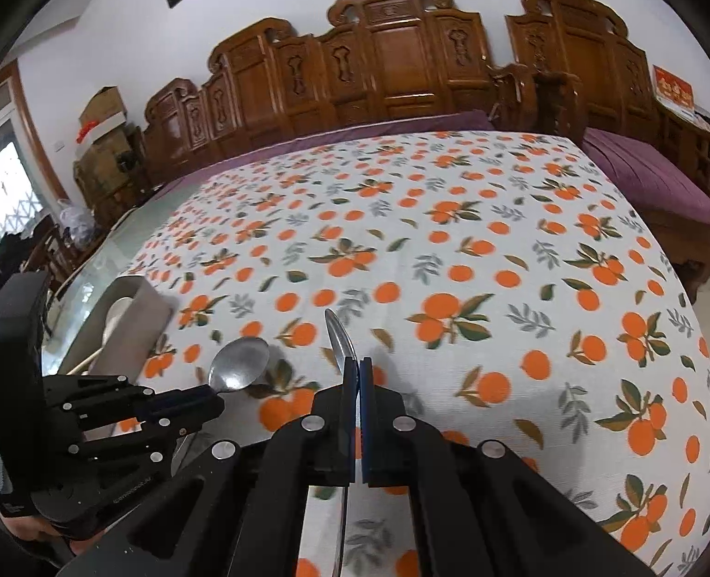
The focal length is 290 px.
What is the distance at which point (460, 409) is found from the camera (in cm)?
14.7

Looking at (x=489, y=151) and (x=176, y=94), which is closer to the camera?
(x=489, y=151)

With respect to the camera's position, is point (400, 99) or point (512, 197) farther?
point (400, 99)

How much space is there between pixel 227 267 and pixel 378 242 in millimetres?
178

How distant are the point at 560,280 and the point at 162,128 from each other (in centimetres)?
210.3

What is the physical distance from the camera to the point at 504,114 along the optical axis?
2.057ft

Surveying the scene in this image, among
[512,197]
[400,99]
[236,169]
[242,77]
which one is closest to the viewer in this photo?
[512,197]

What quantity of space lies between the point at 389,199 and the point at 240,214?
0.24m

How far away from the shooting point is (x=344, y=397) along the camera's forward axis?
93 mm

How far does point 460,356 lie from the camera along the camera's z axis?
17.1 cm

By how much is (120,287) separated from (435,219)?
0.41 metres

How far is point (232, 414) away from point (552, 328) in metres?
0.24

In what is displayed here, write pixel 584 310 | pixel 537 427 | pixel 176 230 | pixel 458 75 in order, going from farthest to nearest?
pixel 458 75
pixel 176 230
pixel 584 310
pixel 537 427

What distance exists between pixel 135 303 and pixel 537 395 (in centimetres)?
35.5

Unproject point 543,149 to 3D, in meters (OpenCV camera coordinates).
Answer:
(0.312, -0.234, 0.356)

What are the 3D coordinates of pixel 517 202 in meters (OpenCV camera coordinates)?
(0.179, -0.096, 0.268)

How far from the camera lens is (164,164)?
149.4 cm

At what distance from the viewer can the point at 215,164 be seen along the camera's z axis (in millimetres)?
1310

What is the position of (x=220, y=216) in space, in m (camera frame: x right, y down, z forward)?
(-0.228, -0.123, 0.435)

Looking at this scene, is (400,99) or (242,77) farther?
(242,77)

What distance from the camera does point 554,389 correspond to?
13.5 cm

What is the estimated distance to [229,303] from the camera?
26.6cm

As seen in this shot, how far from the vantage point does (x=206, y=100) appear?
1.17 meters
